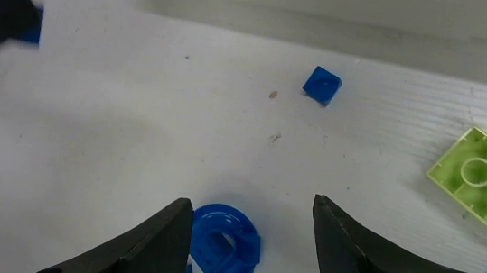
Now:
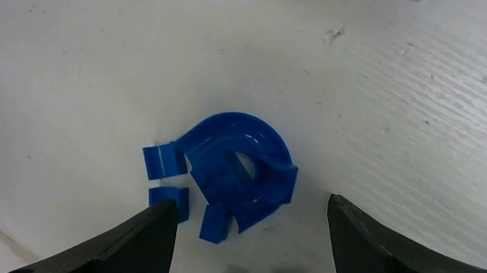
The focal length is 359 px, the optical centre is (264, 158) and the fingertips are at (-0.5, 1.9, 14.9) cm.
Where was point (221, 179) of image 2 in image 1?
[212, 254]
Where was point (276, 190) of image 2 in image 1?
[248, 255]
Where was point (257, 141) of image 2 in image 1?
[228, 222]
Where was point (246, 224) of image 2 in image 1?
out of view
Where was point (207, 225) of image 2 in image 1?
out of view
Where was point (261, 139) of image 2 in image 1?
[234, 220]
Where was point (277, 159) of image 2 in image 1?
[246, 232]
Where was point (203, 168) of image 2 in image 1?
[197, 247]
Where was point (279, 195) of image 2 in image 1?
[252, 259]
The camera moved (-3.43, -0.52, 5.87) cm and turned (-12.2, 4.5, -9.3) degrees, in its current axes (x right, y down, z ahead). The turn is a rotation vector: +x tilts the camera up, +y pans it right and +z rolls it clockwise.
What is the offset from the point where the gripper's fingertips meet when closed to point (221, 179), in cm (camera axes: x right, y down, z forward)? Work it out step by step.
In image 1: (212, 254)
Lens distortion: small
Corrected for the turn = (212, 254) rotated by (12.2, -4.5, 9.3) degrees = (176, 165)
Disparity in x = 176 - 221 = -45 px
Pixels from centre = 176 - 264 = -88 px
Depth = (focal length * move right - pixels from centre * move ahead) / disparity = (359 * (-3.43) - (-88) * 5.87) / (-45) = (-1231.37 - (-516.56)) / (-45) = -714.81 / (-45) = 15.9 cm
Right of the camera = (x - centre x) * depth / focal length = (221 - 264) * 15.9 / 359 = -1.9 cm
Down from the camera = (y - centre y) * depth / focal length = (179 - 158) * 15.9 / 359 = 0.9 cm
From the fingertips = (right, down, depth) - fingertips = (-1.9, 0.9, 15.9) - (-0.5, 1.9, 14.9) = (-1.4, -1.0, 1.0) cm
Would the fingertips close on that exact spot? maybe
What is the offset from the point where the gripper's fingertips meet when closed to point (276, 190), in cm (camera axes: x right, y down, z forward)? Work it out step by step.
In image 1: (248, 255)
Lens distortion: small
Corrected for the turn = (248, 255) rotated by (12.2, -4.5, 9.3) degrees = (212, 171)
Disparity in x = 212 - 276 = -64 px
Pixels from centre = 212 - 264 = -52 px
Depth = (focal length * move right - pixels from centre * move ahead) / disparity = (359 * (-3.43) - (-52) * 5.87) / (-64) = (-1231.37 - (-305.24)) / (-64) = -926.13 / (-64) = 14.5 cm
Right of the camera = (x - centre x) * depth / focal length = (276 - 264) * 14.5 / 359 = 0.5 cm
Down from the camera = (y - centre y) * depth / focal length = (190 - 158) * 14.5 / 359 = 1.3 cm
From the fingertips = (right, down, depth) - fingertips = (0.5, 1.3, 14.5) - (-0.5, 1.9, 14.9) = (1.0, -0.6, -0.4) cm
Would the fingertips close on that exact spot? yes
